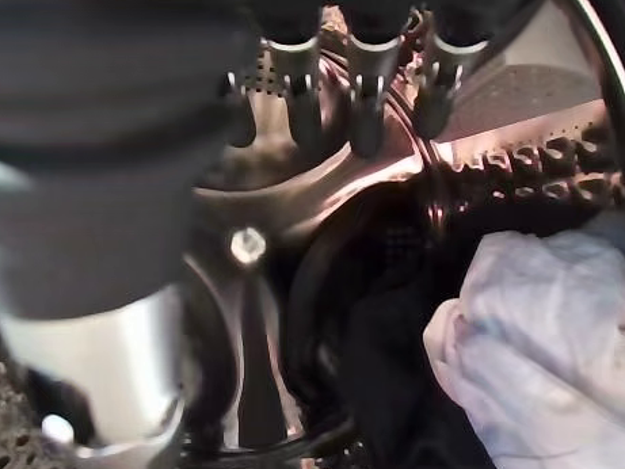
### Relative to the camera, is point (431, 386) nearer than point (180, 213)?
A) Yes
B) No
B

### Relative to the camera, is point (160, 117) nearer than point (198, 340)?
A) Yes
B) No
A

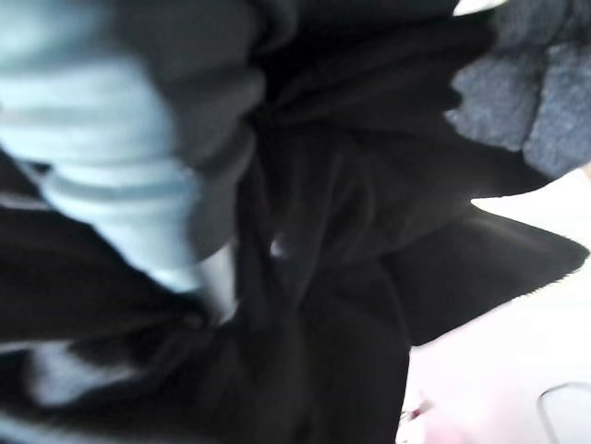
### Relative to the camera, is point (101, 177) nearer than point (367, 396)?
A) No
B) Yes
B

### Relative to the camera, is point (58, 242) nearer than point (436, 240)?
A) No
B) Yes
B

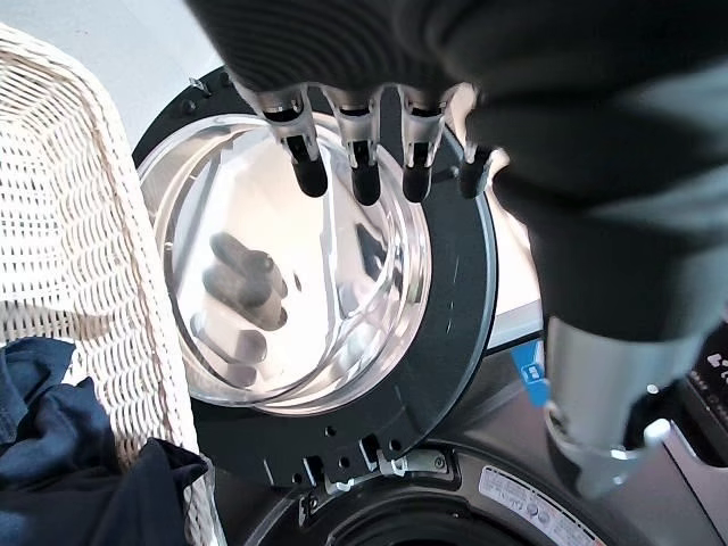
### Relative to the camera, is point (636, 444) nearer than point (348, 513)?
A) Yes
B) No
A

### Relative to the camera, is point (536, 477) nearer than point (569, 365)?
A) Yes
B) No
B

